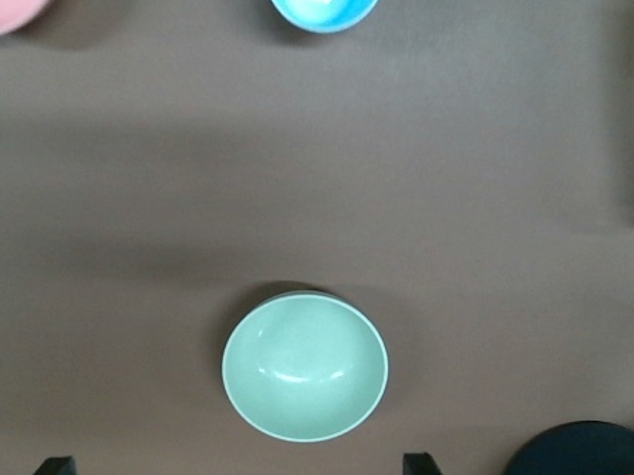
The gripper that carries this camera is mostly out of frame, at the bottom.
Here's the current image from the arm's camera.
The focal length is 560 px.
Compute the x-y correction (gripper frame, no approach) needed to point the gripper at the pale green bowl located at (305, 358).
Right 0.038 m, down 0.068 m
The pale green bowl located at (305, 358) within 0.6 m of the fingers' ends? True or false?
True
